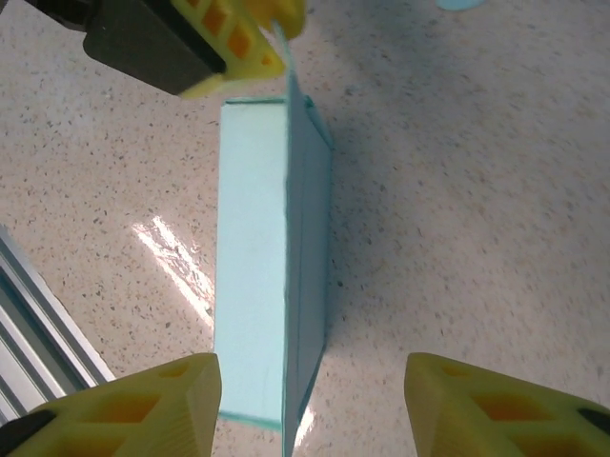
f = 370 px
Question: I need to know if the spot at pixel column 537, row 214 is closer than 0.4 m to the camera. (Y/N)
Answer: Y.

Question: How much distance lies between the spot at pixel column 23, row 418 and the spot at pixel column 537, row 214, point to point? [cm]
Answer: Roughly 27.9 cm.

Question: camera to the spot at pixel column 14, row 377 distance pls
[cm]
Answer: Depth: 30.6 cm.

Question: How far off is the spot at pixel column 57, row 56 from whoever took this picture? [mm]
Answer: Estimated at 292 mm.

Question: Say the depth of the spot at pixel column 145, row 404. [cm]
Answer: Roughly 7.1 cm.

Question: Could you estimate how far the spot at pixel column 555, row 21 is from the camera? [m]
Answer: 0.242 m from the camera.

